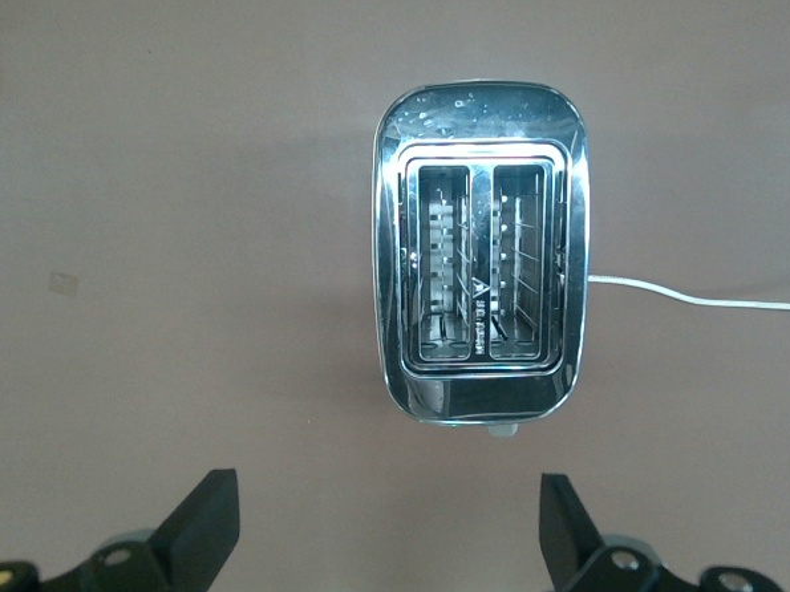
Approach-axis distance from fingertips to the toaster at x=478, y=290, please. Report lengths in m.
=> 0.219
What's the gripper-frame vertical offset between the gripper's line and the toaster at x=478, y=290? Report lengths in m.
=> up: 0.041
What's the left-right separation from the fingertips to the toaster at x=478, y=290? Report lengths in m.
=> right: 0.050
